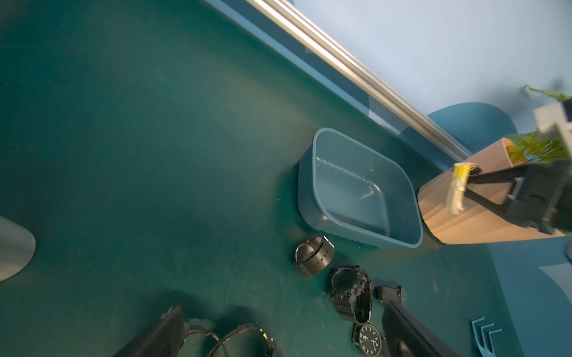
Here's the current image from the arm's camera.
| the blue-grey storage box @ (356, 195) left-right relation to gripper | right |
| fingertip advance needed to reach the black watch @ (350, 281) (cm) | 13 |
| approach-axis distance from the gripper tips to the blue-grey storage box (cm) | 28 |
| side shift to align with the black watch @ (350, 281) (cm; count right as positive) | +9 |
